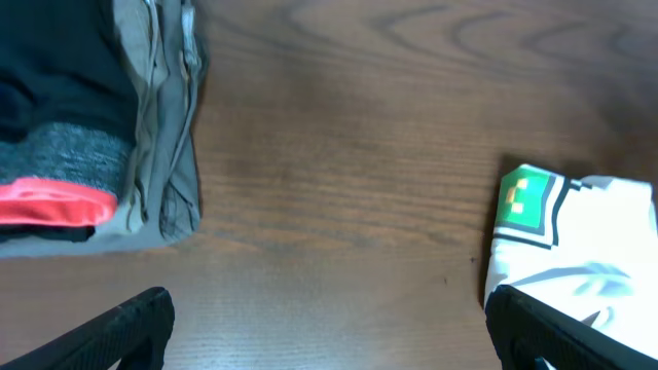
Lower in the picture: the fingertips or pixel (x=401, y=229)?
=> the fingertips
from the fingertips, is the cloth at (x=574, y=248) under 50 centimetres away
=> yes
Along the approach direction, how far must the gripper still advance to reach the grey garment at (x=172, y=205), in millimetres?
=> 177 millimetres
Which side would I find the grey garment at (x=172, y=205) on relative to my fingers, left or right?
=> left
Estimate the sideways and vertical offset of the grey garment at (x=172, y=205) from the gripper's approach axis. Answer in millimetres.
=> 136 millimetres left and 68 millimetres down
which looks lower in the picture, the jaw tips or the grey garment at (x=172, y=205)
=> the jaw tips
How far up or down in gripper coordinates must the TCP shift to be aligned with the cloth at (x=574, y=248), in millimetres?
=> 125 millimetres down
